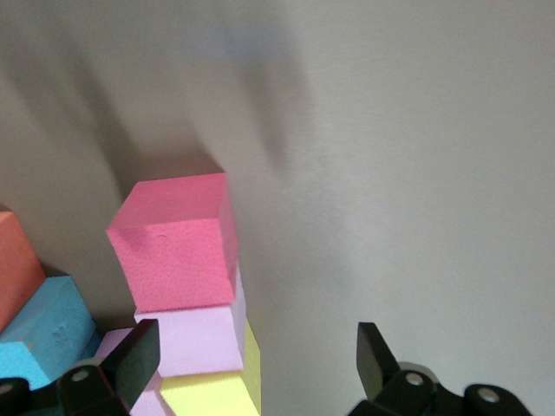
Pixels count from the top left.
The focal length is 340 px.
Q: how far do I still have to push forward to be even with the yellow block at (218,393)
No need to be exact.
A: 0.07 m or so.
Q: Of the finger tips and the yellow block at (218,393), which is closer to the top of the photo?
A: The finger tips are nearer the top of the photo than the yellow block at (218,393).
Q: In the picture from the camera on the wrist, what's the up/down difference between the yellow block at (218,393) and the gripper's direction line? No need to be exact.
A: About 0.07 m down.
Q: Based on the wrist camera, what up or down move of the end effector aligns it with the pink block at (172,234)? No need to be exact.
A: Roughly 0.05 m up.
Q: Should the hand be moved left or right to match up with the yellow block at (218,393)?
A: Left, as far as I can tell.
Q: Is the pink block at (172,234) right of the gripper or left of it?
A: Going by the photo, left.
